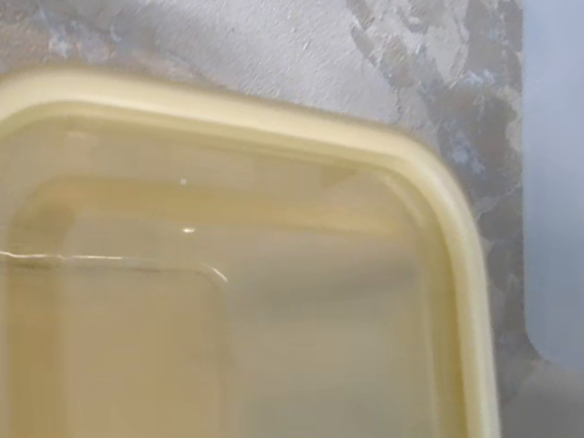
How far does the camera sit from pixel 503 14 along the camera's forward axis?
0.307 m

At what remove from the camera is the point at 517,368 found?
271 millimetres

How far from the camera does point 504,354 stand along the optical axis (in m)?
0.267

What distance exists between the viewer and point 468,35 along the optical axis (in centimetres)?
28.9

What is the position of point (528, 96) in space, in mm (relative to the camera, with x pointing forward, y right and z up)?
(308, 92, 45)

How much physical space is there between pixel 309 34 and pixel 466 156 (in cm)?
8.5

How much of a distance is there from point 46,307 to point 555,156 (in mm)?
241

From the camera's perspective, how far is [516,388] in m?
0.268

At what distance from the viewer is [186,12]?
0.195m

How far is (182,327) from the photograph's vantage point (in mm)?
166

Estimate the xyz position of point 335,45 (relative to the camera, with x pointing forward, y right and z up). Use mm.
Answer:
(236, 11, 55)

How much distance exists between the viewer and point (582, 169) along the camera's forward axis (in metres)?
0.324

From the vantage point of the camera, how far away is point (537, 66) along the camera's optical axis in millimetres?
316

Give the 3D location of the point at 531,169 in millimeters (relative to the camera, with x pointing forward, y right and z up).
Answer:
(300, 93, 16)
